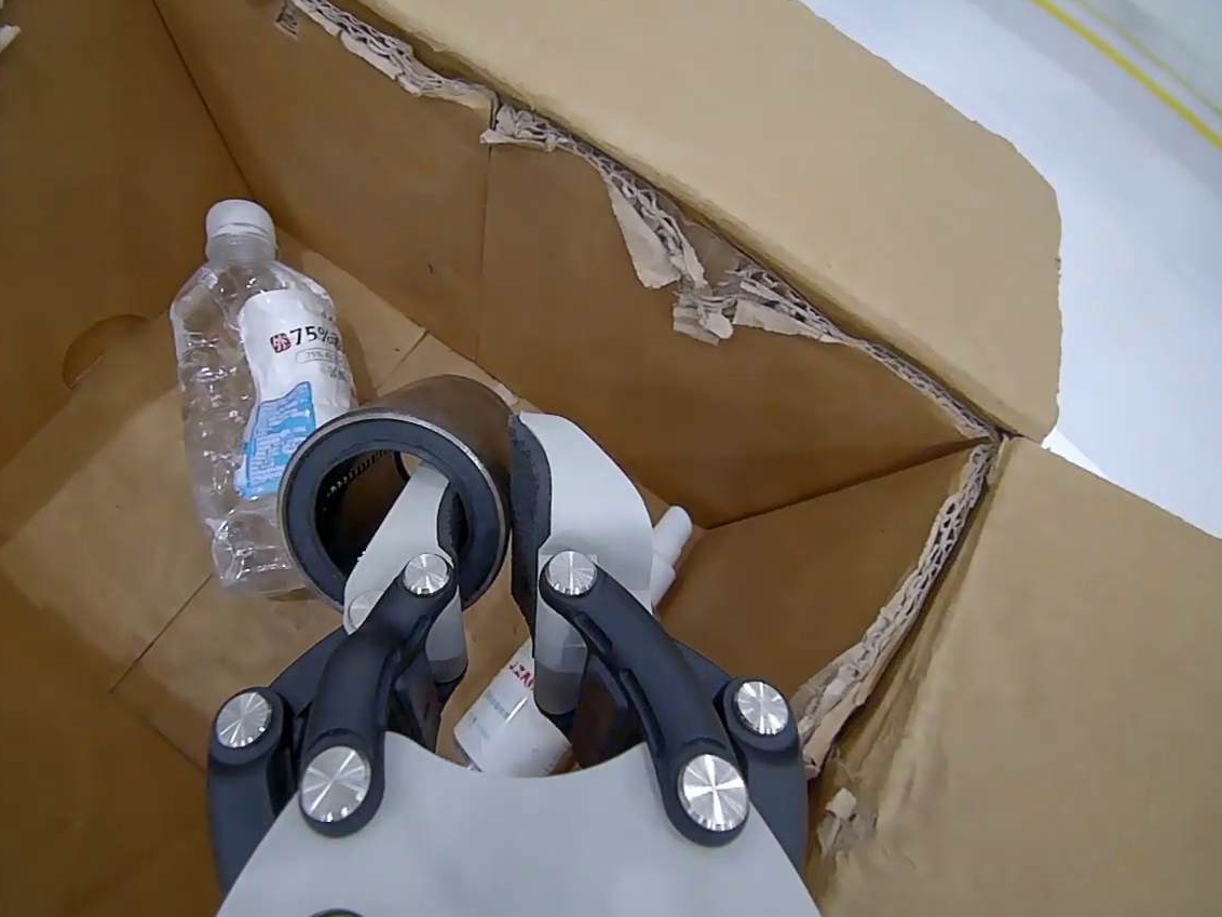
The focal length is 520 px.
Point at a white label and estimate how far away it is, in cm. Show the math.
Position in the image: (503, 733)
Edge pixels: (486, 689), (564, 756)
Apparent size = √((564 - 486)² + (756 - 689)²) = 103 px
Actual size ≈ 4.0 cm
Distance from the camera = focal length · actual size / apparent size = 520 · 4.0 / 103 = 20.2 cm
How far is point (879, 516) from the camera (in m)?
0.135
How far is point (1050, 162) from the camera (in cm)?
134.2
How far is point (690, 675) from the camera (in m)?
0.069
